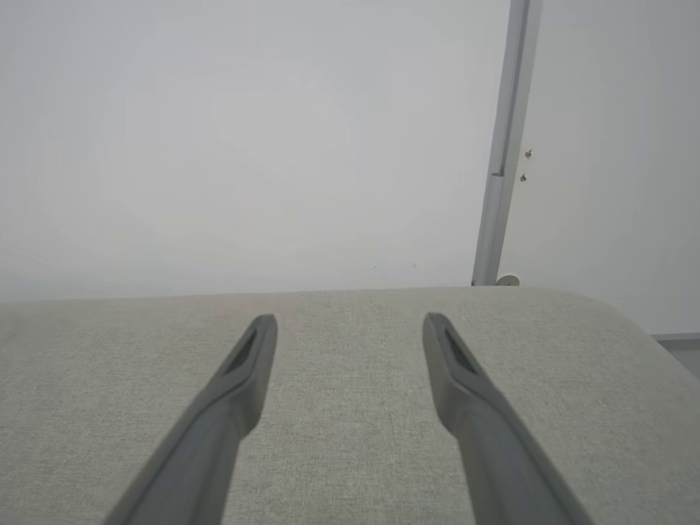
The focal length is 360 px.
The front-to-back separation from the point at <423, 496> back to the point at <135, 292> is 38cm.
The camera depth at the point at <329, 211> is 55cm.
The point at <130, 353> lies at roughly 34cm from the camera.
From the viewpoint of this photo, the point at <32, 386> is 30cm away.
The estimated distance from the point at <130, 353> to the point at <135, 292> is 30cm.
